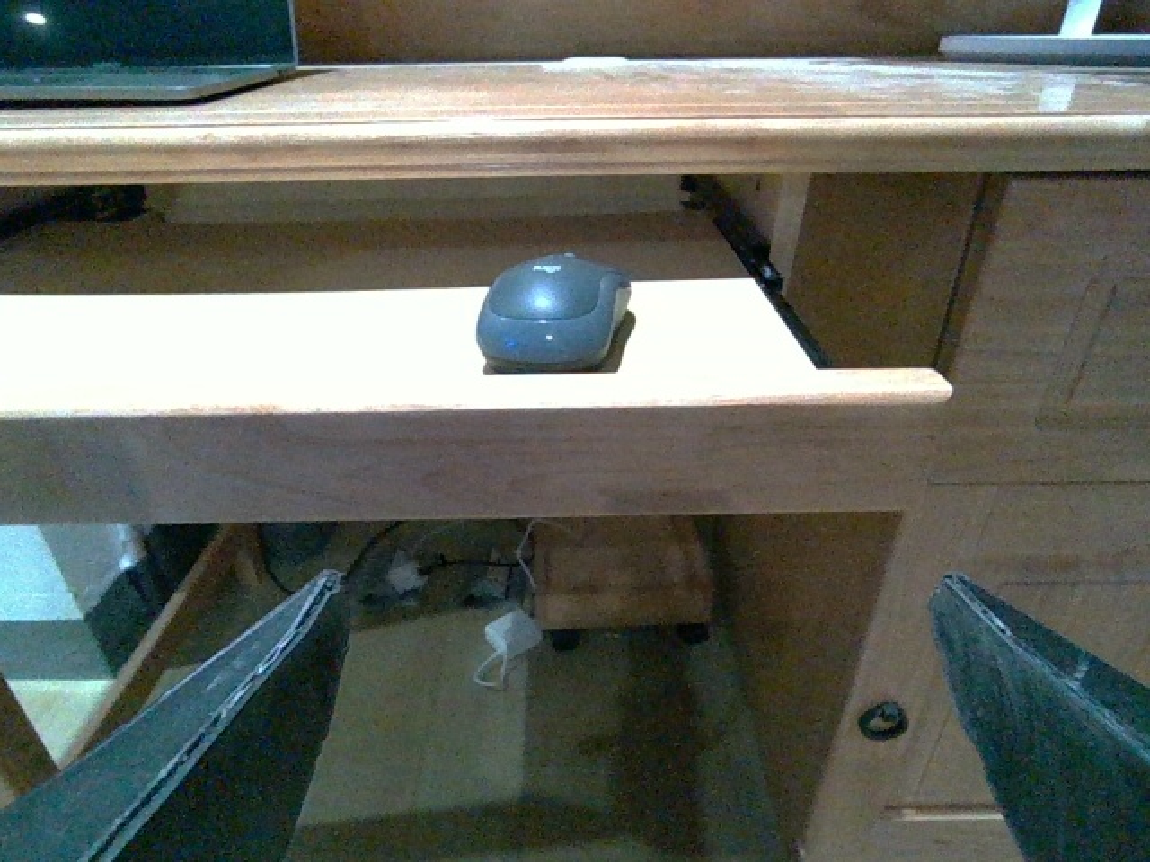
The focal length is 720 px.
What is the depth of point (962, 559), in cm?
51.4
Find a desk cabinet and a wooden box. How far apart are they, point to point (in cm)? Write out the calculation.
Desk cabinet: pixel (1007, 451), depth ≈ 46.1 cm
Wooden box: pixel (620, 575), depth ≈ 108.7 cm
Offset in the image plane ≈ 29.0 cm
Depth offset = 108.7 − 46.1 = 62.6 cm
Distance = √(offset in the image plane² + depth offset²) = √(29.0² + 62.6²) = 69.0 cm
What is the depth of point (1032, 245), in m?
0.39
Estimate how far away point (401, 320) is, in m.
0.34
